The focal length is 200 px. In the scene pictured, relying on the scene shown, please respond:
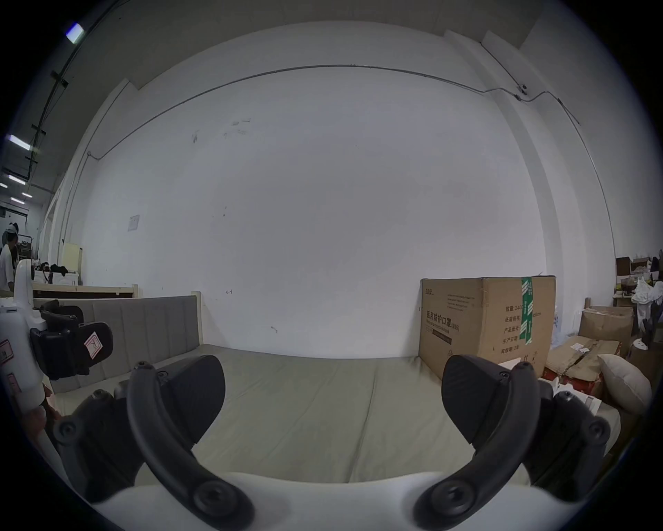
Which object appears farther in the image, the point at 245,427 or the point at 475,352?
the point at 475,352

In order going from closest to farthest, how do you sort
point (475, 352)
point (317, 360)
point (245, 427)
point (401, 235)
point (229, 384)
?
point (245, 427) < point (475, 352) < point (229, 384) < point (317, 360) < point (401, 235)

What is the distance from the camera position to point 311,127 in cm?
128.9

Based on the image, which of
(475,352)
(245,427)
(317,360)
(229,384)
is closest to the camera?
(245,427)

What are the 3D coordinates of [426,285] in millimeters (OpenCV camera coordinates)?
(567, 116, 1074)

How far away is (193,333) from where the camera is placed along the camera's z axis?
107.4 cm

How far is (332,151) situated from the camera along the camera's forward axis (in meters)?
1.260

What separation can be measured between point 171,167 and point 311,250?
169.5cm

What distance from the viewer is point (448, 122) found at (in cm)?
122.9

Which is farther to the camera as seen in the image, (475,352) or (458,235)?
(458,235)

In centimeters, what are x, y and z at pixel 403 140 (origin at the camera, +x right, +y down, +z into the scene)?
(54.7, -95.6, 123.9)

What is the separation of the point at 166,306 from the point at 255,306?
57.3cm

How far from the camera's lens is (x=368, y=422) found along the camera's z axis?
1.651 feet

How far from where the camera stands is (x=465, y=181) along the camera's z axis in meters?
1.185

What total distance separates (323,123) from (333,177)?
1.740 ft

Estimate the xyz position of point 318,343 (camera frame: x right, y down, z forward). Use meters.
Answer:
(-0.080, 0.482, 1.157)

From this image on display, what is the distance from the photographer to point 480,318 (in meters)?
0.550

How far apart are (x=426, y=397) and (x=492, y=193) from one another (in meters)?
1.542

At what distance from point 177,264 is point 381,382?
5.340 ft

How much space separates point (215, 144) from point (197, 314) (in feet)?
4.714

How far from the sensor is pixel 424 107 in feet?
4.110

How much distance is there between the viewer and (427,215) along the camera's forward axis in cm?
118.7

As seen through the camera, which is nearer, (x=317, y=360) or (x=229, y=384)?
(x=229, y=384)
